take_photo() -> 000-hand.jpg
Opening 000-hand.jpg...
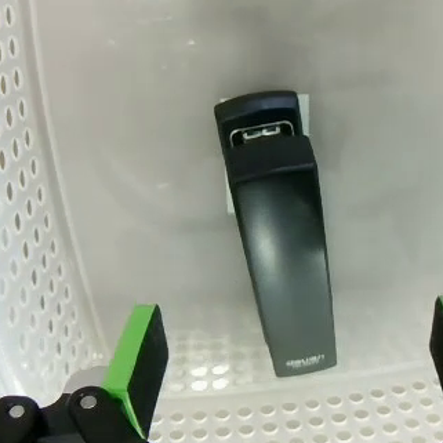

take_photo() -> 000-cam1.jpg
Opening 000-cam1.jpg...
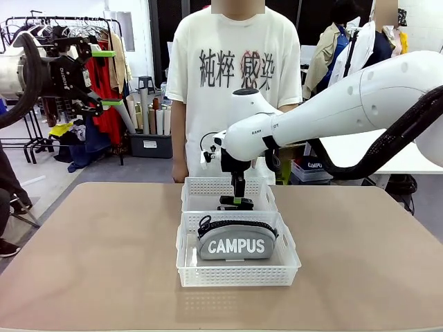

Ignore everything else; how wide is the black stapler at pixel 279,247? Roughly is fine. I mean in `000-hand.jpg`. roughly 3 centimetres
